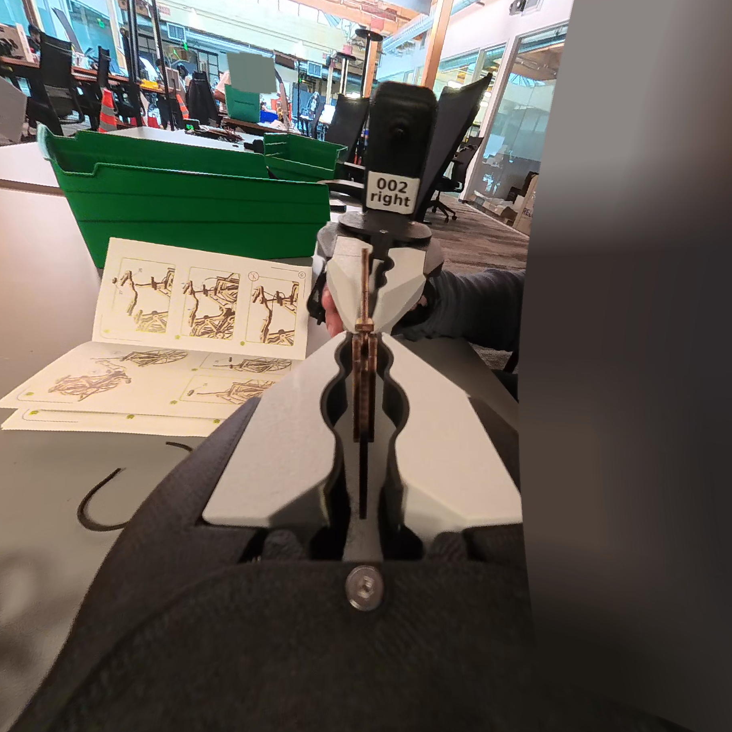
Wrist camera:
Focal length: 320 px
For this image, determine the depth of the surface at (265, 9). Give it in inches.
196.1 inches
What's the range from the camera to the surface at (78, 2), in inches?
180.2 inches
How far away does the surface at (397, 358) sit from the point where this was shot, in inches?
4.5 inches
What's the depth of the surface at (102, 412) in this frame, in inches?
8.0 inches
